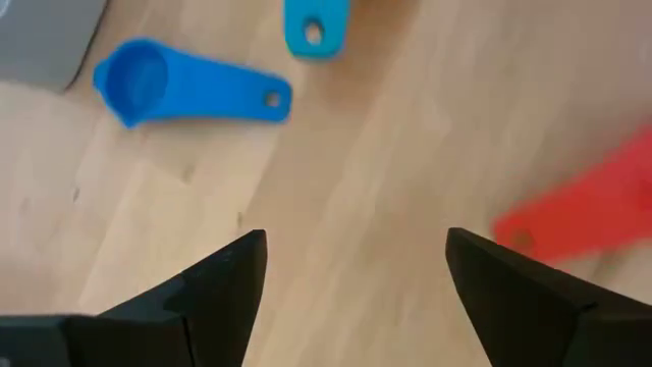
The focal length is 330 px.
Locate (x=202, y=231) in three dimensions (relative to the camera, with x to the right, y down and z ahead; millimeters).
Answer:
(-84, 30, 218)

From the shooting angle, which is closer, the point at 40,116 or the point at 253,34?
the point at 253,34

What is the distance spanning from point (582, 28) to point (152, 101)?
0.832 feet

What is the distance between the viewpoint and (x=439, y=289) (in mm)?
181

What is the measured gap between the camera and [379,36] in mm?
197

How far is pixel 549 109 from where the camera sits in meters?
0.173

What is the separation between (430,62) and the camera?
0.621 feet

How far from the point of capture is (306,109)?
0.206 metres

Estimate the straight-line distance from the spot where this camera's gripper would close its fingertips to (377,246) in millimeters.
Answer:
84

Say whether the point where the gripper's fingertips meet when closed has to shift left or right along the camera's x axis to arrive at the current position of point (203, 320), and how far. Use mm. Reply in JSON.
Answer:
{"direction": "left", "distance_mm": 34}

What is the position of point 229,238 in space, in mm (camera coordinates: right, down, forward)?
(-64, 33, 213)

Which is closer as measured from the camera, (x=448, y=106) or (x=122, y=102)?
(x=448, y=106)

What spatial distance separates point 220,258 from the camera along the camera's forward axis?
79 millimetres

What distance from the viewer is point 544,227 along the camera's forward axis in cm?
15.9

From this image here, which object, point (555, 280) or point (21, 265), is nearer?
point (555, 280)

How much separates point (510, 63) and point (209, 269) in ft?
0.609

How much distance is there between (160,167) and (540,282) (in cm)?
23.1

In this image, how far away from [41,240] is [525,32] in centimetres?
35.9

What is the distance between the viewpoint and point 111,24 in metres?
0.247

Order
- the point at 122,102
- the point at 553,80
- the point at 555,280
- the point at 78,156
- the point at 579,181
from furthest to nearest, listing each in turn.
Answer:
the point at 78,156, the point at 122,102, the point at 553,80, the point at 579,181, the point at 555,280

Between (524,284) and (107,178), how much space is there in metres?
0.267

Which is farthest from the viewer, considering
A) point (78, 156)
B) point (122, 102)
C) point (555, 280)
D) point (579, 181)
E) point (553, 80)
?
point (78, 156)

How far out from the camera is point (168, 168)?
0.228 metres

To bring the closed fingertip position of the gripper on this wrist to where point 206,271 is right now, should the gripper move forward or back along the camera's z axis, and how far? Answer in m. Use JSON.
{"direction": "back", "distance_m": 0.037}

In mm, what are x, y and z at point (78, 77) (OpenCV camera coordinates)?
(-192, -84, 251)

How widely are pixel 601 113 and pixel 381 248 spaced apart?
0.133 meters

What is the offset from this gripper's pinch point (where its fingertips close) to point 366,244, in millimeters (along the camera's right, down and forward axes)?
(12, 14, 83)
